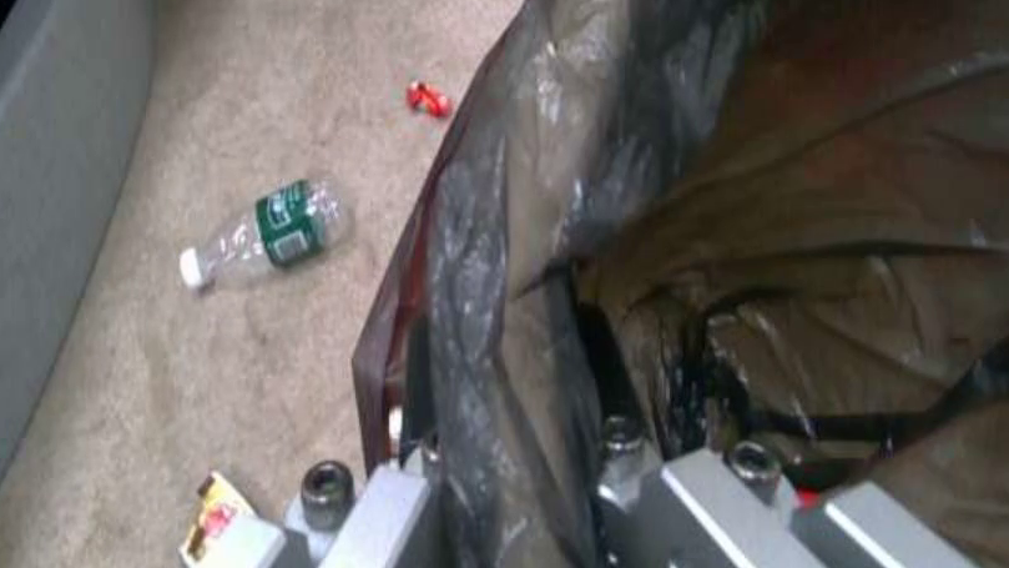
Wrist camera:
Question: From the camera, how far is the bottle near 302,220? A rough figure will do.
Answer: 680 millimetres

Question: How long is it, the bottle near 302,220? A rough figure will do.
Answer: 189 millimetres

